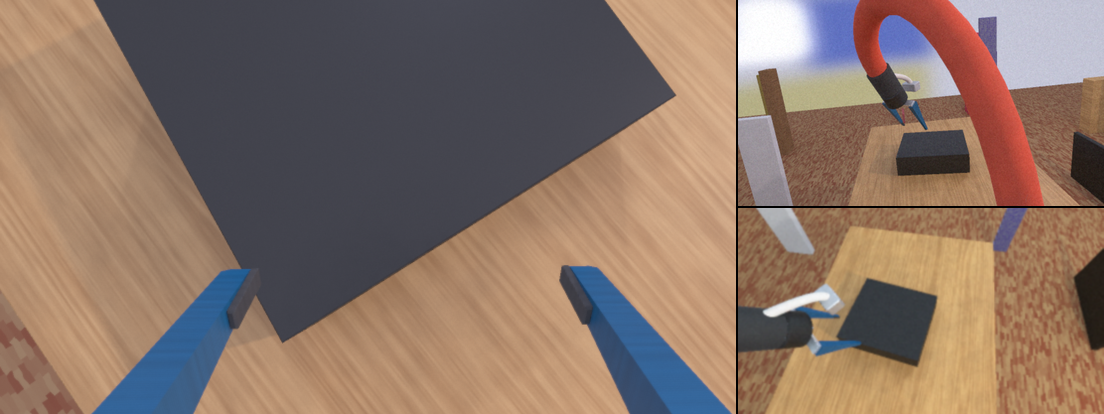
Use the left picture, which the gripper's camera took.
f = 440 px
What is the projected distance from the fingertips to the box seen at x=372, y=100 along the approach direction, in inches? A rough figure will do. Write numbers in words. Five inches
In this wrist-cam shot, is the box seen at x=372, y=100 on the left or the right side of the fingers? Left
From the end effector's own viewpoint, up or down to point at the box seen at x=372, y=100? Up
